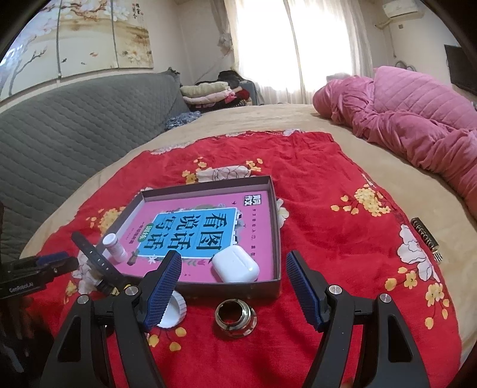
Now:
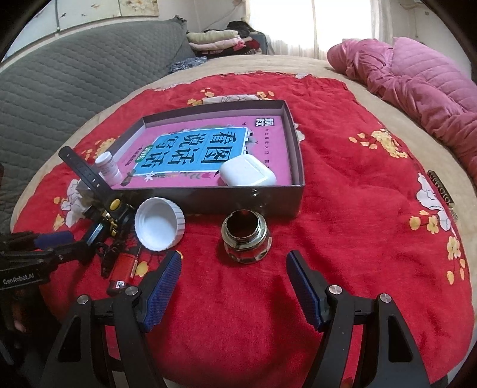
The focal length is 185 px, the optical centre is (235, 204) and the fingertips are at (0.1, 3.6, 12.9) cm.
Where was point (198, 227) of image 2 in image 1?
[197, 309]
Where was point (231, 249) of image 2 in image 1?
[223, 330]
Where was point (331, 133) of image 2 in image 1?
[315, 205]
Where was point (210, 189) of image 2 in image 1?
[204, 283]
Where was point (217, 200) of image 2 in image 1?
[210, 290]
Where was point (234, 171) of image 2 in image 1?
[223, 264]
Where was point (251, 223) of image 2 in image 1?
[237, 311]
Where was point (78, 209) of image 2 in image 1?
[90, 282]
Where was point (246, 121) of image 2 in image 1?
[236, 200]
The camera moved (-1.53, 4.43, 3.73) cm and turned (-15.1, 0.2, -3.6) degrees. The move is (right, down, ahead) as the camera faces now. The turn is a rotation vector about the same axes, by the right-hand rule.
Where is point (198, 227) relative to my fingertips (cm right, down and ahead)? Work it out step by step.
Match in image 1: (197, 309)
Lens distortion: too large to triangulate
Depth ≈ 17.6 cm
Right of the camera = (x - centre x) · depth / focal length = (198 - 235) · 17.6 / 185 = -3.5 cm
Down from the camera = (y - centre y) · depth / focal length = (227 - 204) · 17.6 / 185 = 2.2 cm
From the fingertips = (right, down, depth) - fingertips = (-3.5, 2.2, 17.6) - (0.1, 3.6, 12.9) = (-3.6, -1.4, 4.7) cm
Between the fingers? no
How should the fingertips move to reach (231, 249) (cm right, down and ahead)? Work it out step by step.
Match in image 1: (223, 330)
Lens distortion: too large to triangulate
Depth ≈ 14.2 cm
Right of the camera = (x - centre x) · depth / focal length = (231 - 235) · 14.2 / 185 = -0.3 cm
Down from the camera = (y - centre y) · depth / focal length = (249 - 204) · 14.2 / 185 = 3.5 cm
From the fingertips = (right, down, depth) - fingertips = (-0.3, 3.5, 14.2) - (0.1, 3.6, 12.9) = (-0.4, -0.1, 1.3) cm
Between the fingers? maybe
